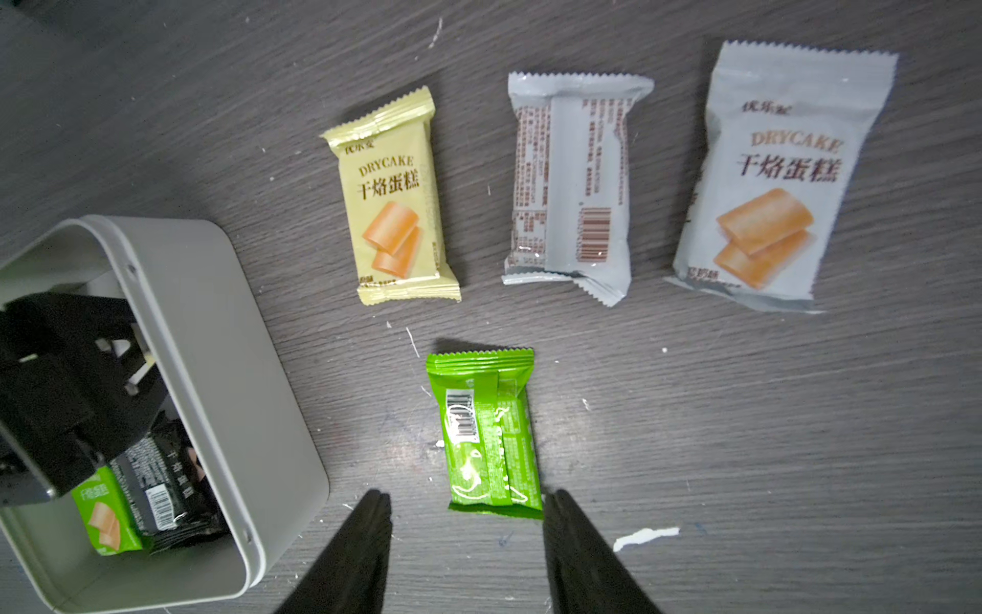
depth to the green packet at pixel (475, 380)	6.8 in
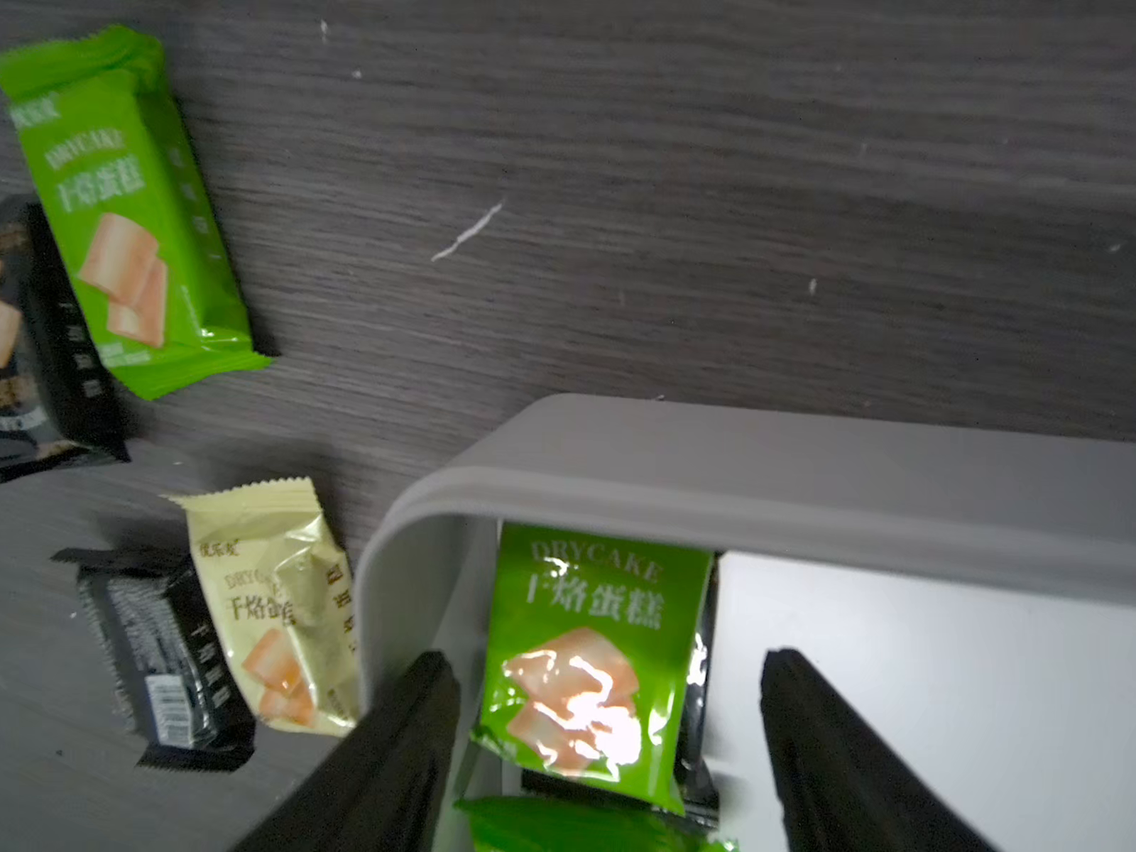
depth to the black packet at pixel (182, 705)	6.4 in
